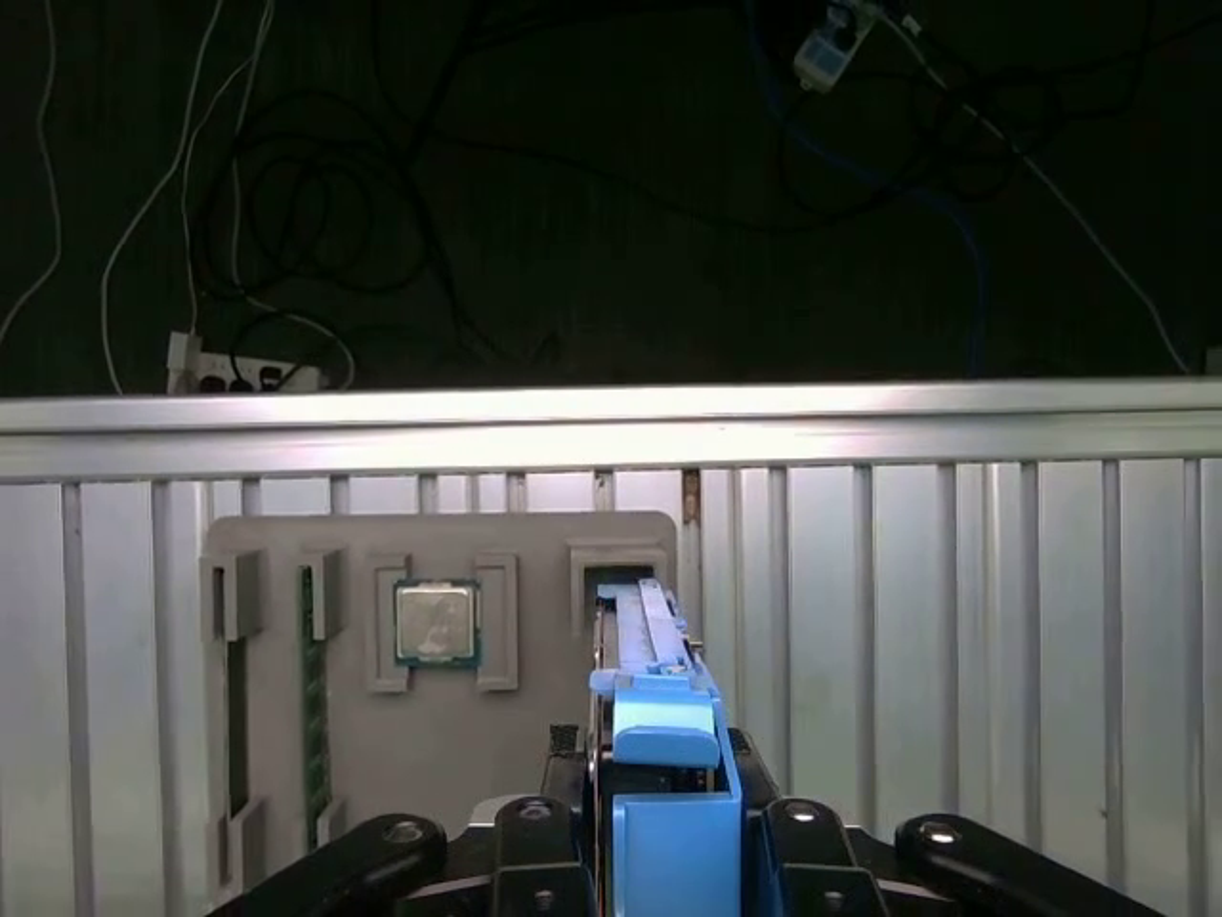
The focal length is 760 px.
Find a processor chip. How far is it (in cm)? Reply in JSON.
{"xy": [434, 612], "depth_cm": 32.2}
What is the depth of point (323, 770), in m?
0.326
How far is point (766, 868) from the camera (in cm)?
10.7
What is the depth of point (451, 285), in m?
1.180
